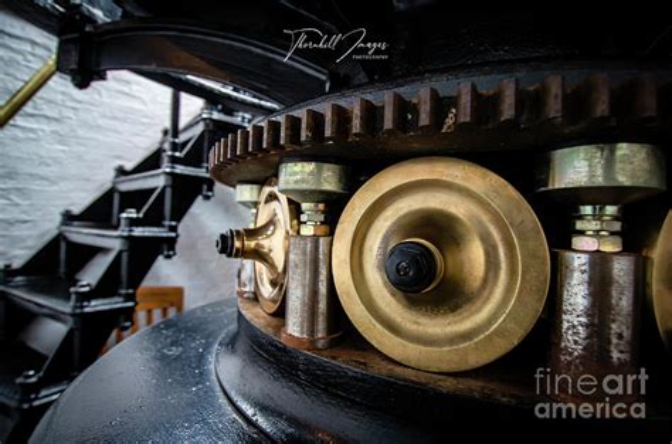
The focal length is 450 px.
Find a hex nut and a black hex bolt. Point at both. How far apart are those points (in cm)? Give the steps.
Hex nut: at (597, 243), depth ≈ 36.6 cm
Black hex bolt: at (410, 267), depth ≈ 39.3 cm
Offset in the image plane ≈ 14.9 cm
Depth offset = 39.3 - 36.6 = 2.7 cm
Straight-line distance = √(offset in the image plane² + depth offset²) = √(14.9² + 2.7²) = 15.1 cm
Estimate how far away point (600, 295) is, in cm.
36.1
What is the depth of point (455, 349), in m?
0.420
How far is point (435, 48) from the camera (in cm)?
52.2
